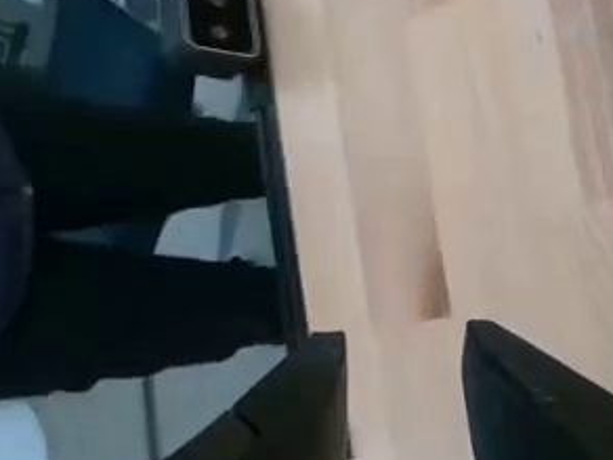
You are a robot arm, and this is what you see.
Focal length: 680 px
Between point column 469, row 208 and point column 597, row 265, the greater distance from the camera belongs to point column 469, row 208.
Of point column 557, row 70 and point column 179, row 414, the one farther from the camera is point column 179, row 414.
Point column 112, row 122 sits 90.5 cm from the camera.
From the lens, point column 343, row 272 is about 33.3 cm away.
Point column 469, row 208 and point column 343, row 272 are 7.9 cm apart.
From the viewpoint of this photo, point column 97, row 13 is 128.5 cm away.
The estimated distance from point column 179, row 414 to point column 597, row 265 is 200.0 cm.
